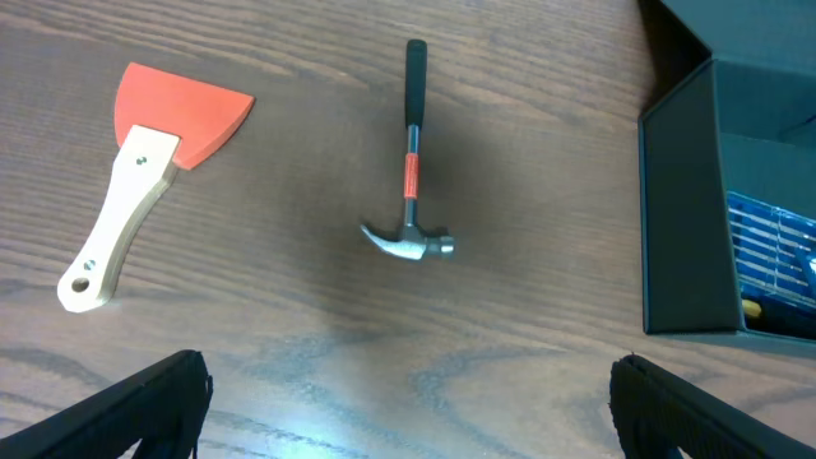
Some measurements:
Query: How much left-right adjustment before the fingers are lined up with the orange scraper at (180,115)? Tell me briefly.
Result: Measured left/right from the fingertips, the orange scraper at (180,115) sits 6.6 inches to the left.
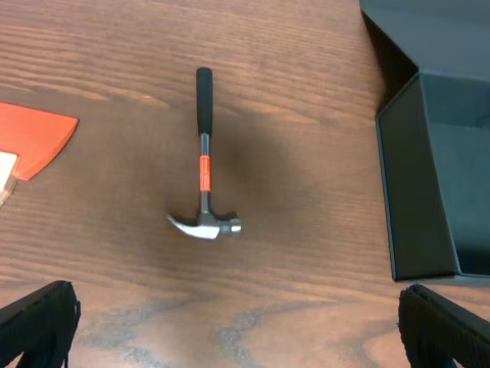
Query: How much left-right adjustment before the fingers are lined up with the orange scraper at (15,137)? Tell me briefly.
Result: Measured left/right from the fingertips, the orange scraper at (15,137) sits 8.1 inches to the left.
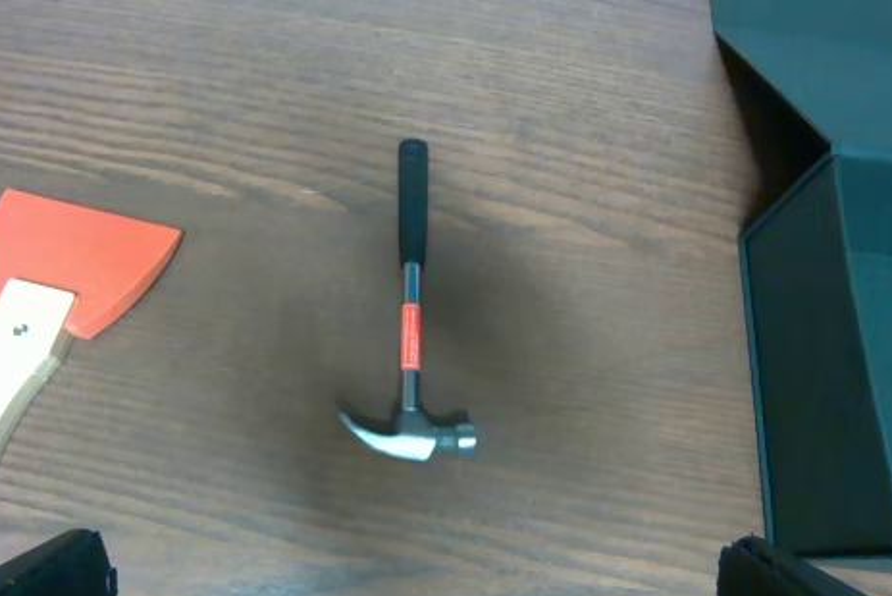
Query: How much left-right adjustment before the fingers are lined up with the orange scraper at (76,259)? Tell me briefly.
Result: Measured left/right from the fingertips, the orange scraper at (76,259) sits 6.8 inches to the left.
